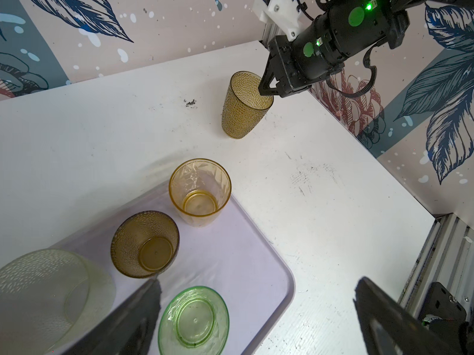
Query: Determine the axial distance between the fingertips and the lavender tray @ (235, 261).
Result: 17.2 centimetres
Query: How far must I translate sideways so my jaws align with the lavender tray @ (235, 261)?
Result: left by 3.2 centimetres
